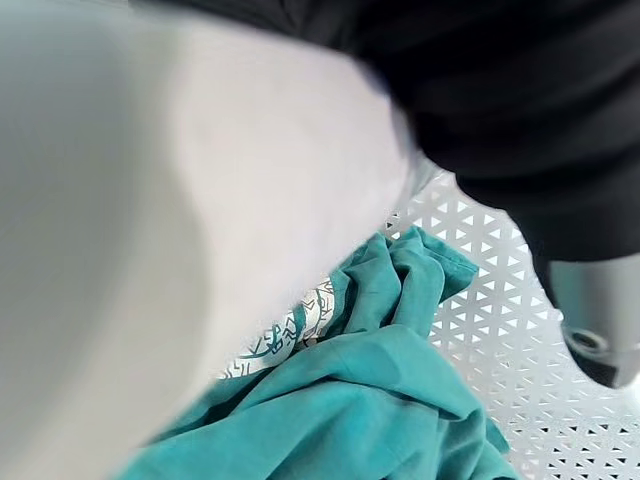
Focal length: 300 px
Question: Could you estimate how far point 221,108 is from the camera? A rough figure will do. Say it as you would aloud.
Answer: Five centimetres.

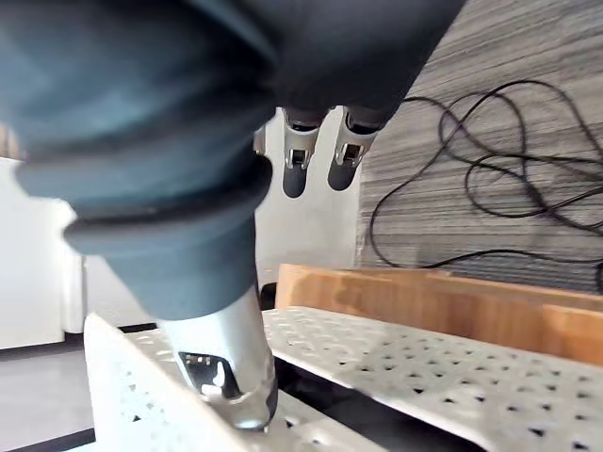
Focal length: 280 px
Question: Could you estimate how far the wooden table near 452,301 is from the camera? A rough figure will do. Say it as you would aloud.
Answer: Twenty centimetres.

